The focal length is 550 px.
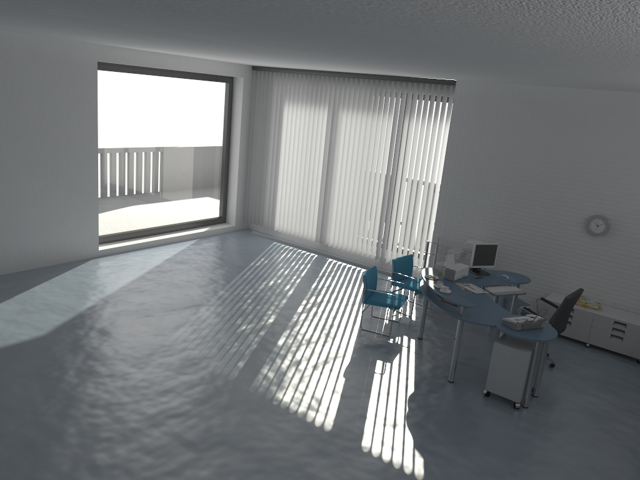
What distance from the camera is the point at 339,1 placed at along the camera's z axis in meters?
2.28

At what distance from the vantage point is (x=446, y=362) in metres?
6.35

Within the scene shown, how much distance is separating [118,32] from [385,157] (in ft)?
16.2

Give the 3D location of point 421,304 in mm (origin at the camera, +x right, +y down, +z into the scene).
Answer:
(1474, 939, 8046)

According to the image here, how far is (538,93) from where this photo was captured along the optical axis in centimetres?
747

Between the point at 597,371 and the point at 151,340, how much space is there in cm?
515

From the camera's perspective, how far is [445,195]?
8.49 meters

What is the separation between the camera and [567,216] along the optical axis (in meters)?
7.48

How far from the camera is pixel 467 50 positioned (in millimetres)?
3727

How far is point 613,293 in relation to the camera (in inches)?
287

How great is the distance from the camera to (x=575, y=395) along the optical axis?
587 centimetres

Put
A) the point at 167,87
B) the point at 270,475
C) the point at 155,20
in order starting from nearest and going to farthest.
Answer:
the point at 155,20 → the point at 270,475 → the point at 167,87

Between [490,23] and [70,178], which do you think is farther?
[70,178]

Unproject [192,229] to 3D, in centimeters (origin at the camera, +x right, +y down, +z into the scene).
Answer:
(-243, -21, 1055)

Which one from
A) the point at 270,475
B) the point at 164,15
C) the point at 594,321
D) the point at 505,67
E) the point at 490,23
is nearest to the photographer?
the point at 490,23

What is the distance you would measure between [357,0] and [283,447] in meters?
3.57

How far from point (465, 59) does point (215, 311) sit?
437 centimetres

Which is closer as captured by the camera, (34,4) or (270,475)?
(34,4)

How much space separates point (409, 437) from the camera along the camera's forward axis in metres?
4.86

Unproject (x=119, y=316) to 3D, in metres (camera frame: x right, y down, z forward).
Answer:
(-2.43, 0.92, 6.69)

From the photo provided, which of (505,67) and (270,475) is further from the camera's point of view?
(505,67)

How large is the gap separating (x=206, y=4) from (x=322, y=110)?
7.18 m

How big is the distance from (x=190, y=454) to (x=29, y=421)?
1.41 metres
